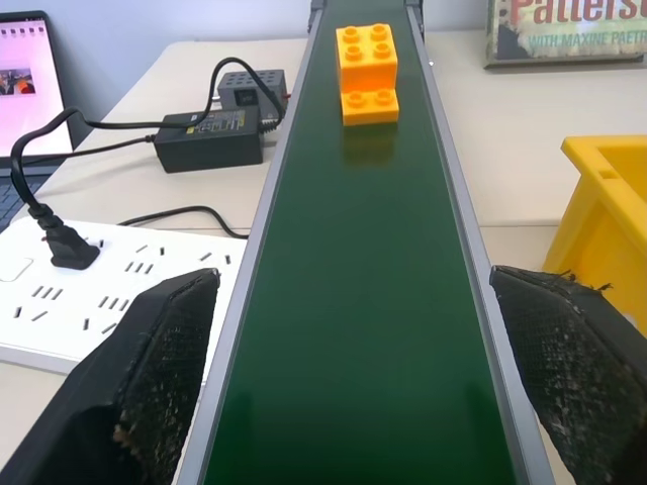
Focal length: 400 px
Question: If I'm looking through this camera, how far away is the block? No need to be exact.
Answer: 224 mm

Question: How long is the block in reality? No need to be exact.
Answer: 61 mm

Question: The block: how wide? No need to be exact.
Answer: 34 mm

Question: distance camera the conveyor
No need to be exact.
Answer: 139 mm

